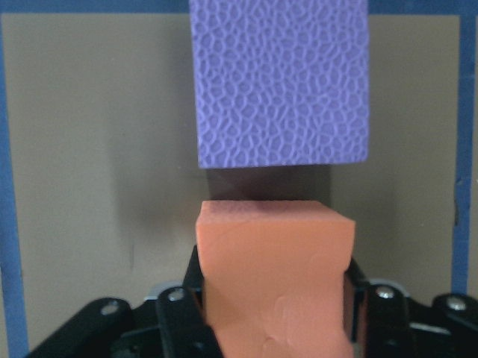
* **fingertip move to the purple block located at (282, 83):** 0.2 cm to the right, 7.7 cm up and 2.9 cm back
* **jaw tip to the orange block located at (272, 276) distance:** 3.2 cm
